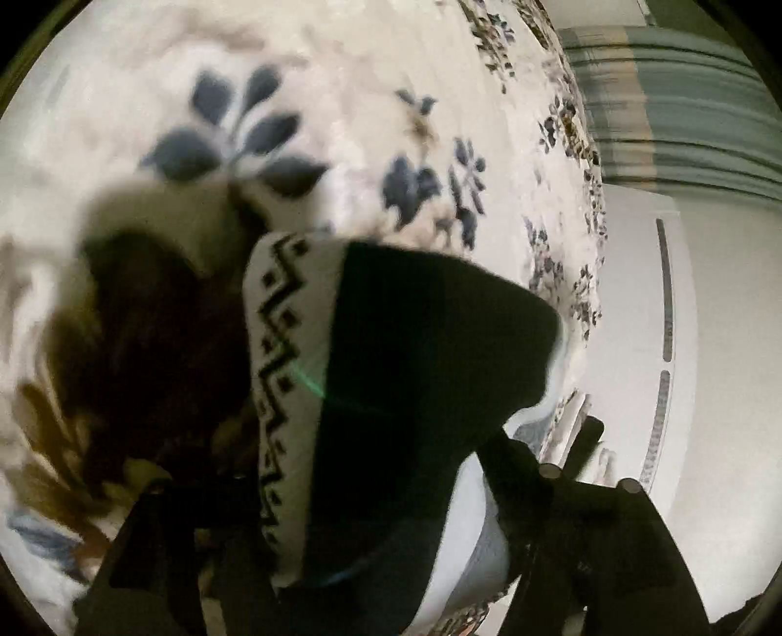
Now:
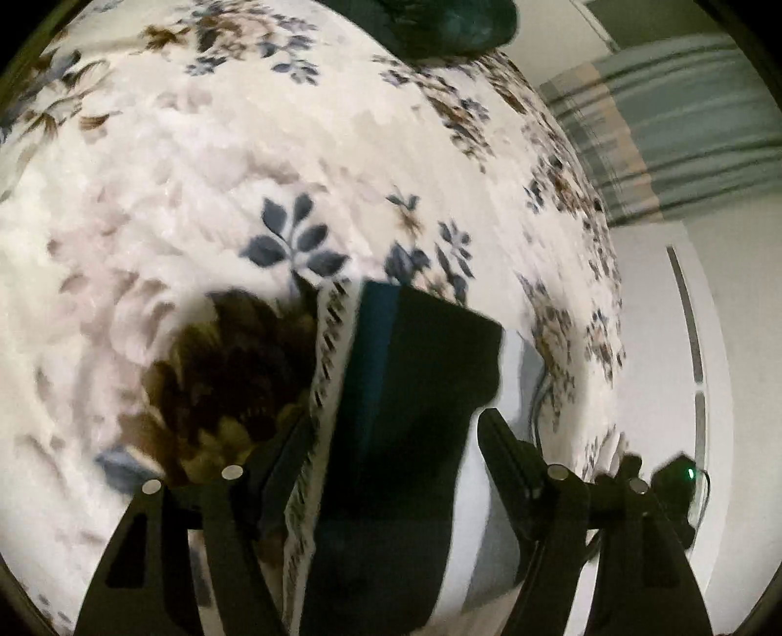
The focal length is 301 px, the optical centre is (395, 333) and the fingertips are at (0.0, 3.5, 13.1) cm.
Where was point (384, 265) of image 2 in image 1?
[382, 185]
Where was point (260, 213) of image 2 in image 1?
[191, 91]
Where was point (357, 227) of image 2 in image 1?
[349, 124]
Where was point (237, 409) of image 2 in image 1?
[145, 442]
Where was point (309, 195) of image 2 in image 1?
[278, 70]
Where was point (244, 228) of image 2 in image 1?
[154, 120]
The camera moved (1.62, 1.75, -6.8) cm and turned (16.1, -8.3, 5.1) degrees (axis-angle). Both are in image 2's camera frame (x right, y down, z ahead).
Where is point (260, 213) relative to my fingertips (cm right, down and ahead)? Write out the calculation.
Match in image 1: (191, 91)
Lens distortion: too large to triangulate
Estimated depth ≈ 14.7 cm
Right of the camera ≈ -7.6 cm
Down from the camera ≈ -6.8 cm
Offset = (right, down, depth) - fingertips = (-7.6, -6.8, 14.7) - (0.0, 3.5, 13.1) = (-7.6, -10.3, 1.6) cm
Between the fingers? no
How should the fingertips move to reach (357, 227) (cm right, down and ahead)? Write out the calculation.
Match in image 1: (349, 124)
Lens distortion: too large to triangulate
Estimated depth ≈ 19.5 cm
Right of the camera ≈ -2.6 cm
Down from the camera ≈ -7.2 cm
Offset = (right, down, depth) - fingertips = (-2.6, -7.2, 19.5) - (0.0, 3.5, 13.1) = (-2.6, -10.7, 6.4) cm
Between the fingers? no
